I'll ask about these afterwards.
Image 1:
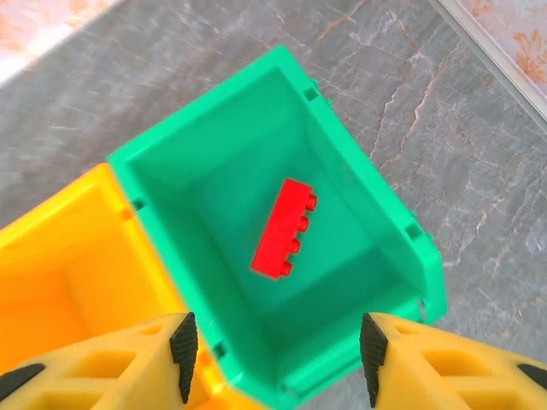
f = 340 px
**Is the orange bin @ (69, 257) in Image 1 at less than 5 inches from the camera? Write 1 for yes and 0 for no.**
0

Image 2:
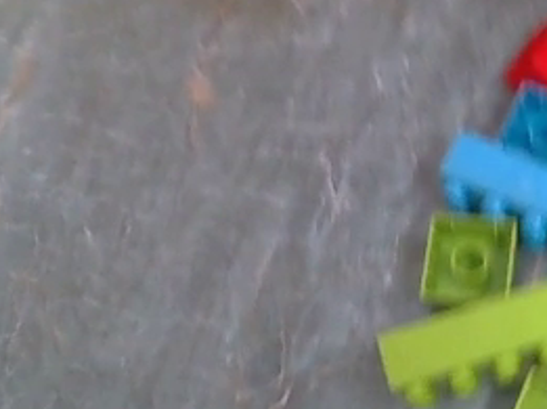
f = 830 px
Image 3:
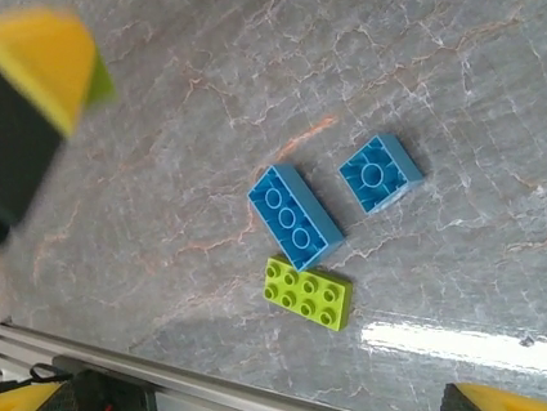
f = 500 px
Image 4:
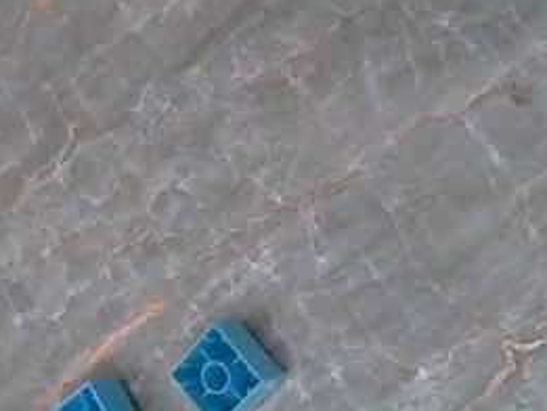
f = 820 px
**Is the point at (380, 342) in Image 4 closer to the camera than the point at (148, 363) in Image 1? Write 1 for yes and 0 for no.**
0

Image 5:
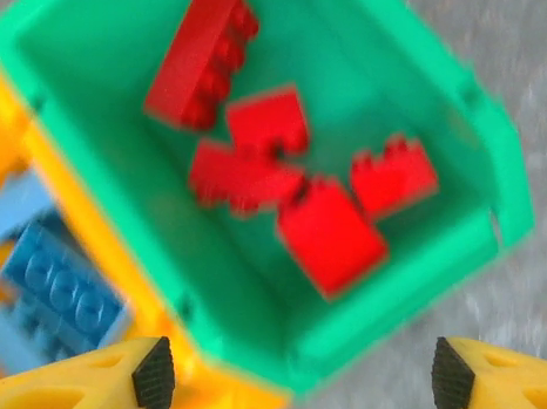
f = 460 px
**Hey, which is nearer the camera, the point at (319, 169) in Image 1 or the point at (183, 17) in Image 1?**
point at (319, 169) in Image 1

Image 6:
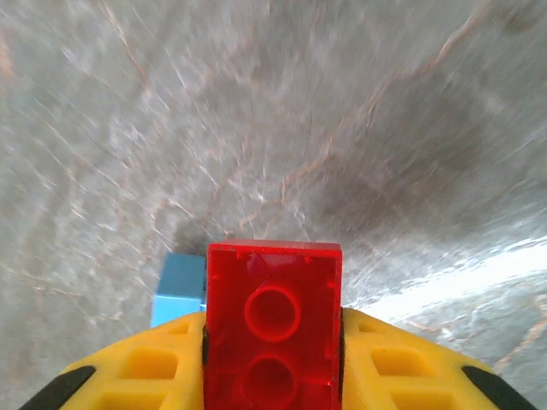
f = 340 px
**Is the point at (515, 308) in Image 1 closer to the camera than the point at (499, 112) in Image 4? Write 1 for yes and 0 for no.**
1

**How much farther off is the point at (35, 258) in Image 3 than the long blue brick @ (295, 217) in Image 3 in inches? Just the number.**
11.9

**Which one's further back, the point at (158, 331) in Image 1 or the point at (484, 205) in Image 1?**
point at (484, 205) in Image 1

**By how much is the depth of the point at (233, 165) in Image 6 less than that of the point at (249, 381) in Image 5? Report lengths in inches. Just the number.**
1.0

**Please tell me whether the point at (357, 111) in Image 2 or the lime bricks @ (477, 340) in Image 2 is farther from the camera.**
point at (357, 111) in Image 2

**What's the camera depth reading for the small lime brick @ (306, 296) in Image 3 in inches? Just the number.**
13.1

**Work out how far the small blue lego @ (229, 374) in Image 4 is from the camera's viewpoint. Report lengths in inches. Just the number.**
12.8

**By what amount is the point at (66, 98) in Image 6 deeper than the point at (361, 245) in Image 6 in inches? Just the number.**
1.7

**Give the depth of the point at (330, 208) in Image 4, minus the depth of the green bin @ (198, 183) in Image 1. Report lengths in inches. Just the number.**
2.8

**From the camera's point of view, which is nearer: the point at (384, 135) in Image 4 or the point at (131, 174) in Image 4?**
point at (384, 135) in Image 4

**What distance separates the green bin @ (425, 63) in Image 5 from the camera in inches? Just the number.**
5.4

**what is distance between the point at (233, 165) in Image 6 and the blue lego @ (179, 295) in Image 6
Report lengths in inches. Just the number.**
2.3

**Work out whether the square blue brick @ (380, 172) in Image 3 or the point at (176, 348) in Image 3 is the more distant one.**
point at (176, 348) in Image 3

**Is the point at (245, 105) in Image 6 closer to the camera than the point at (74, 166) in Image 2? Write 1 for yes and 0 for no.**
1

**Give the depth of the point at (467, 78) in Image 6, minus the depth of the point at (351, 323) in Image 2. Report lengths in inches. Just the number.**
-8.7

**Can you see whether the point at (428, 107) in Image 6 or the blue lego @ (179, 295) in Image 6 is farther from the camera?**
blue lego @ (179, 295) in Image 6

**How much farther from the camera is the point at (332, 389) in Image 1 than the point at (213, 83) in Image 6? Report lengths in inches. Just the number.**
3.6

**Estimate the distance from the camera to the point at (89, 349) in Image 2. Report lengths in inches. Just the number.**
14.0

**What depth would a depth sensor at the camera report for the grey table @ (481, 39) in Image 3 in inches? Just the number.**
10.0

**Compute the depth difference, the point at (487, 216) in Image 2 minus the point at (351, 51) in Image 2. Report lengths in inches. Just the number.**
-2.8

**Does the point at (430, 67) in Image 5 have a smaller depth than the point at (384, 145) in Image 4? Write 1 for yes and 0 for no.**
1

